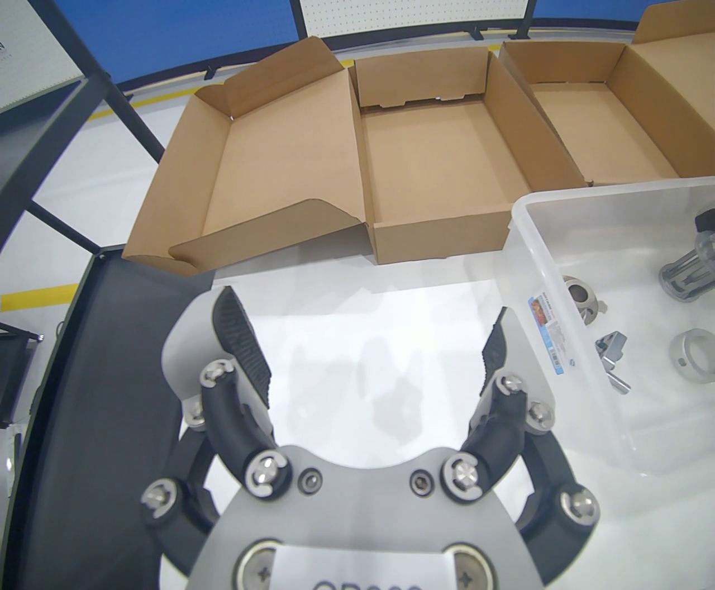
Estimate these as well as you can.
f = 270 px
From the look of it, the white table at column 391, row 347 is 263mm from the camera.
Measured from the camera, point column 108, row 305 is 535mm away.
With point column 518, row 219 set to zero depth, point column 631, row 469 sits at -66mm.
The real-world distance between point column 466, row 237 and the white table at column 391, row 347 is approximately 132mm.
